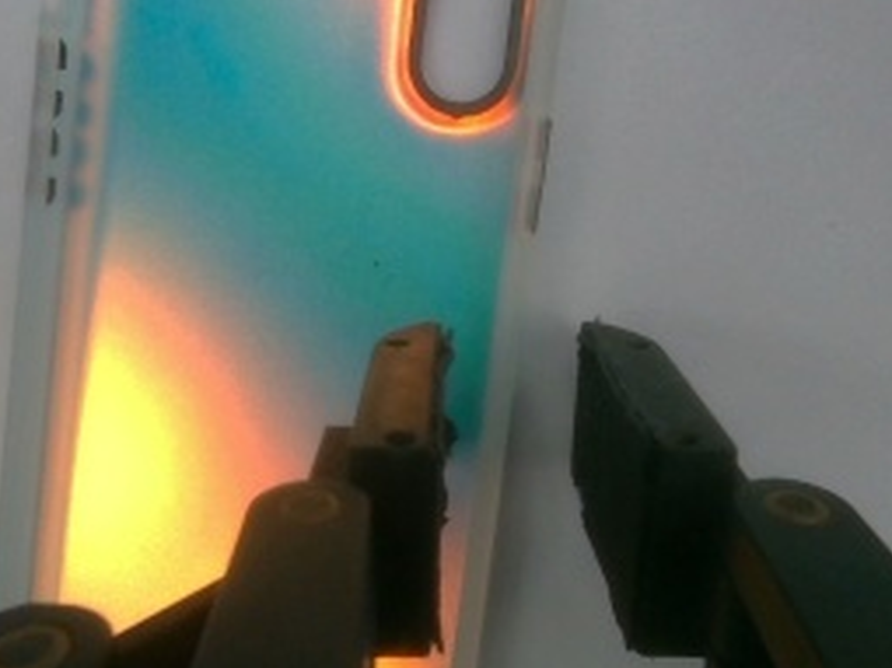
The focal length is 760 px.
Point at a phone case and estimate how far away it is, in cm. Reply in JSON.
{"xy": [281, 201], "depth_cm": 12.1}
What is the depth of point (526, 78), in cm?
11.8
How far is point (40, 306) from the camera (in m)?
0.12
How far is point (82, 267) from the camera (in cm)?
12.4
